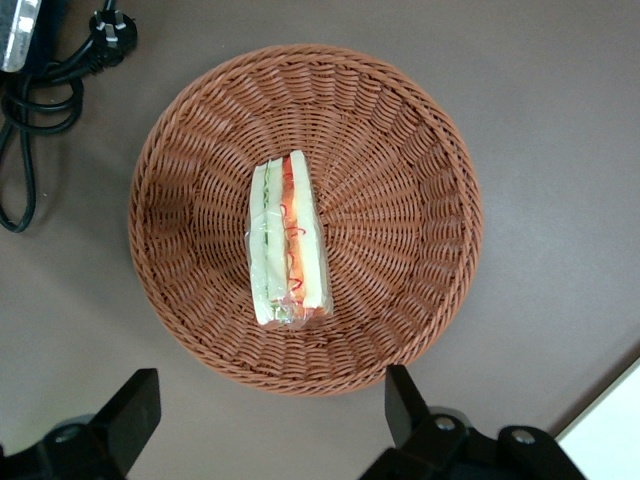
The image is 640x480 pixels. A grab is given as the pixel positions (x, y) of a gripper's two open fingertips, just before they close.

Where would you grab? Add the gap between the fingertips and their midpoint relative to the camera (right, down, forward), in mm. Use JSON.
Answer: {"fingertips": [[237, 280], [338, 263]], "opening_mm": 74, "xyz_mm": [-26, 19, 277]}

